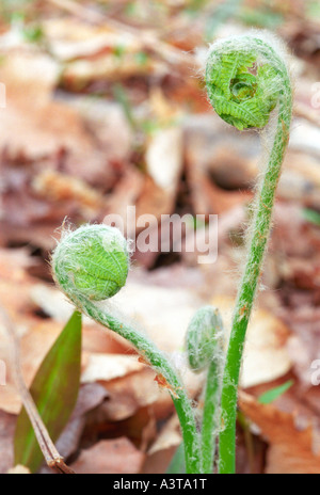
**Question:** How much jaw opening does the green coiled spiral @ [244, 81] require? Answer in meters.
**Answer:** 0.025

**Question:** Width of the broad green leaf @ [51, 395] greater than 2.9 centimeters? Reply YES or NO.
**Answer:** NO.

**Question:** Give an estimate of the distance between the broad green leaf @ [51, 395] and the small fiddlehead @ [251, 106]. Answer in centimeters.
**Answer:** 12.6

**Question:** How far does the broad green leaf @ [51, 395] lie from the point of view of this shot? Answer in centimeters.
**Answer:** 33.0

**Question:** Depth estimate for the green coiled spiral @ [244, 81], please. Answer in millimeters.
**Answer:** 268

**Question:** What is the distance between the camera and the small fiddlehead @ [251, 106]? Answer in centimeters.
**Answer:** 26.6

